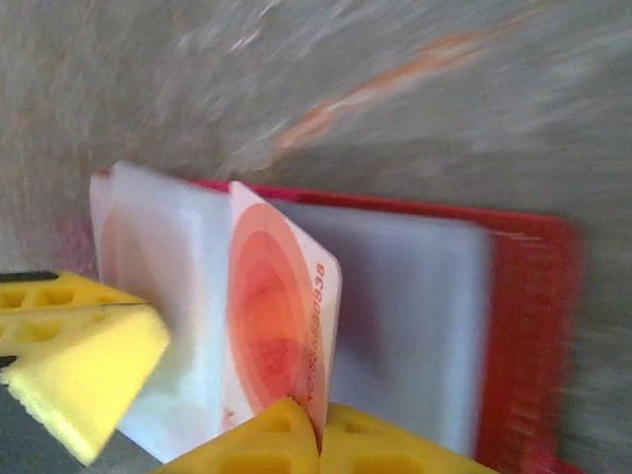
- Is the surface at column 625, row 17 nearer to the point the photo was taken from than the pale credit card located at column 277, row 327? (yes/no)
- yes
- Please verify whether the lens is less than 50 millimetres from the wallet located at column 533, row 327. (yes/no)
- no
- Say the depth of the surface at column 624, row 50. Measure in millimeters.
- 67 millimetres from the camera.
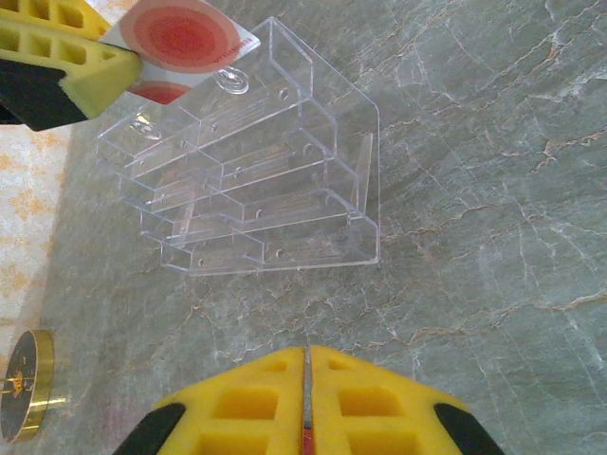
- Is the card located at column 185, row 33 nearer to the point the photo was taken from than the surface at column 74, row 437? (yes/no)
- yes
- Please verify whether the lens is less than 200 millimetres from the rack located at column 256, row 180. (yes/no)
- no
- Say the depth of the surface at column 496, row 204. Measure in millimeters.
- 183 millimetres from the camera.
